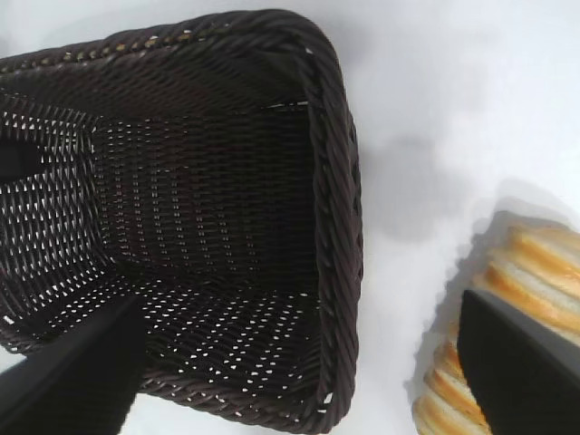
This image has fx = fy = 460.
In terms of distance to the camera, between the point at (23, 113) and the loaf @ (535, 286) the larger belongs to the point at (23, 113).
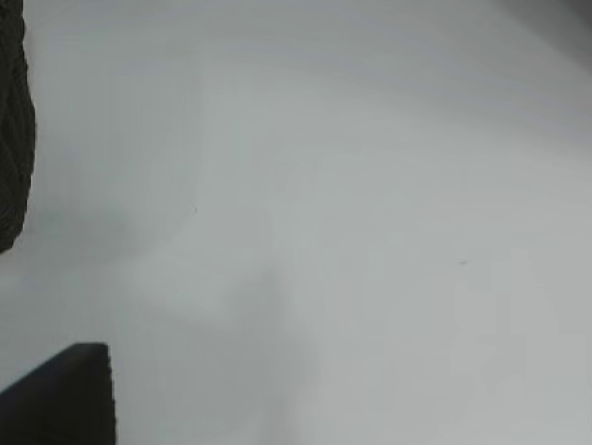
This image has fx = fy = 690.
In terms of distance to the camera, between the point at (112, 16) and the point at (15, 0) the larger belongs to the point at (112, 16).
